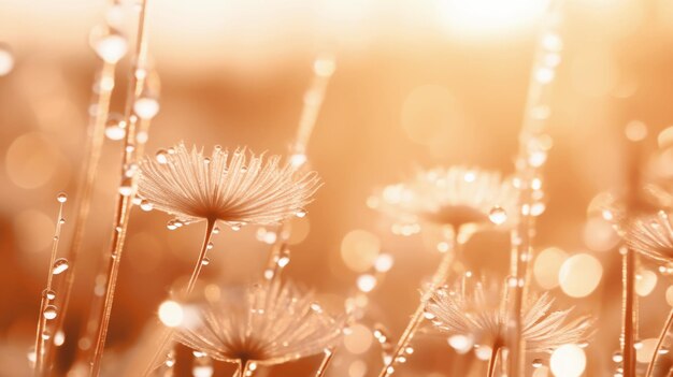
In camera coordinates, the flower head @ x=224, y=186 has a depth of 124 millimetres.
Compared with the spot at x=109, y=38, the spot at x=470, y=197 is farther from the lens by 42 millimetres.
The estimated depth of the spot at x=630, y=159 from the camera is 123 millimetres.
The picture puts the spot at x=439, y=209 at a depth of 151 millimetres.
